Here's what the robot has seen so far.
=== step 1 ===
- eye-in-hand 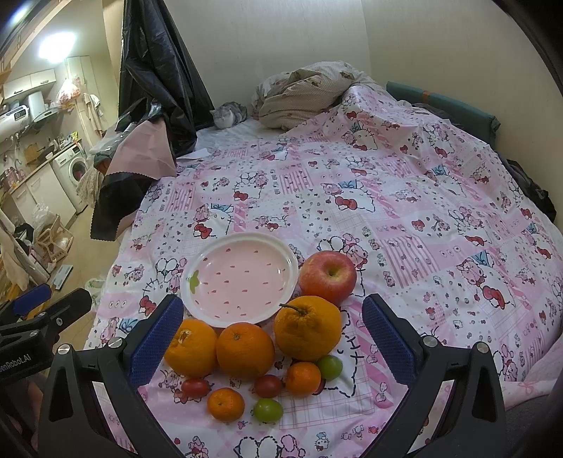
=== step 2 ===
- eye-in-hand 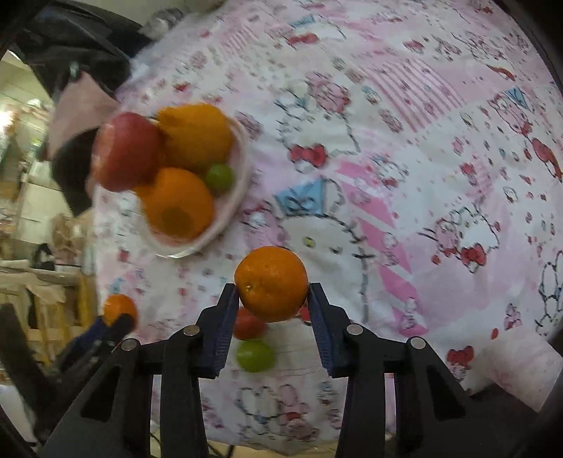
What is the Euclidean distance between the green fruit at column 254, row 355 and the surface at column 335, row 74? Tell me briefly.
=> Approximately 0.314 metres.
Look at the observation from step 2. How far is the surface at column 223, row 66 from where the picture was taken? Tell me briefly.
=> 0.311 metres from the camera.
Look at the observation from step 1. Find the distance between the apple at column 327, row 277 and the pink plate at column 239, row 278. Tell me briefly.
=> Straight line: 0.162 metres.
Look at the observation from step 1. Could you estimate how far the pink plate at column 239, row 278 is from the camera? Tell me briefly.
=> Roughly 0.373 metres from the viewpoint.
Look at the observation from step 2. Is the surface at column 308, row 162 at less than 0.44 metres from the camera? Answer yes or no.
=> yes
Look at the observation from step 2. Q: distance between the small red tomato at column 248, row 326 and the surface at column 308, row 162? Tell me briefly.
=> Just about 0.167 metres.
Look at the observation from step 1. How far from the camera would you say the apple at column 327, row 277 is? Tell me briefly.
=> Close to 0.281 metres.
